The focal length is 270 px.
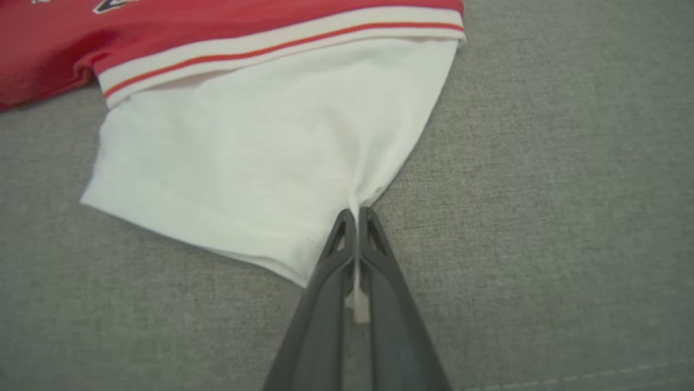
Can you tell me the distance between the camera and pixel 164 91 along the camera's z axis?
11.0cm

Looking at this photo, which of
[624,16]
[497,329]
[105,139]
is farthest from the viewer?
[624,16]

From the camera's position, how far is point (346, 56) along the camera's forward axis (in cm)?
11.3

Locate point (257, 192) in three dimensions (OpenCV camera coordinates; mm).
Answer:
(-33, 0, 98)

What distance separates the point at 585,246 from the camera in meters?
0.086

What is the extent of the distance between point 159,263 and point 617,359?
15.3 cm

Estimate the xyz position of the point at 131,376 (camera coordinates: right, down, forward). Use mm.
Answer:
(-71, 60, 83)

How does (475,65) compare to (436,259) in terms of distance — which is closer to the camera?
(436,259)

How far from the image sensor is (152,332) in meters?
0.087

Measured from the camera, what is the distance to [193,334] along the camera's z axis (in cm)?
8.6

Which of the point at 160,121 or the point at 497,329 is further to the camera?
the point at 160,121

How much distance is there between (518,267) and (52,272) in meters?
0.166

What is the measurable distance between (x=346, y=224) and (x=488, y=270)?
48 mm

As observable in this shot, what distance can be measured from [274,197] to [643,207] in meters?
0.130

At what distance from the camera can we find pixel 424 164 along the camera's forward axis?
0.099 meters

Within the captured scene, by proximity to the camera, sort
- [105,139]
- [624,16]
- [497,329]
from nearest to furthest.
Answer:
[497,329] → [105,139] → [624,16]

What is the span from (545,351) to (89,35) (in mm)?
209

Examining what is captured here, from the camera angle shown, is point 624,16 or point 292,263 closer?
point 292,263

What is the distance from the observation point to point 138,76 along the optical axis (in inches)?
4.28

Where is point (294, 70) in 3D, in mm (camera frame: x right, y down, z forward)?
(-22, -52, 112)

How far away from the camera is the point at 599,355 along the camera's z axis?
77mm

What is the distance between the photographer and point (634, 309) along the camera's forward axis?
8.0 centimetres

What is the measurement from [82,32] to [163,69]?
0.042 m
